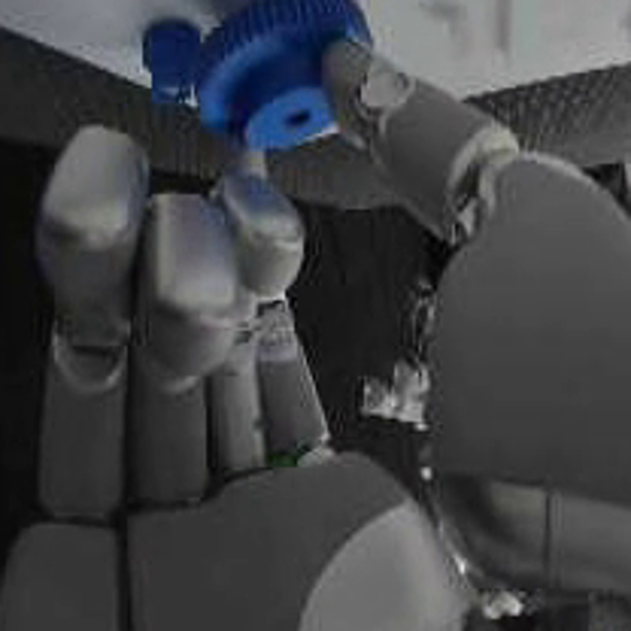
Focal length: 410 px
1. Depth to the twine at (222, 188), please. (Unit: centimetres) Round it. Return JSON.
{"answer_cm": null}
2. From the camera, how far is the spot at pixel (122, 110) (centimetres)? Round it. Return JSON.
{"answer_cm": 20}
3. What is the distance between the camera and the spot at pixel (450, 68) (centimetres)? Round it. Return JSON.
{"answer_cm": 19}
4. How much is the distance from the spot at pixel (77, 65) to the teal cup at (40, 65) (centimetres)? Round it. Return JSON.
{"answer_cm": null}
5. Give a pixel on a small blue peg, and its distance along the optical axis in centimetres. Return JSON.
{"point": [174, 50], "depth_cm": 13}
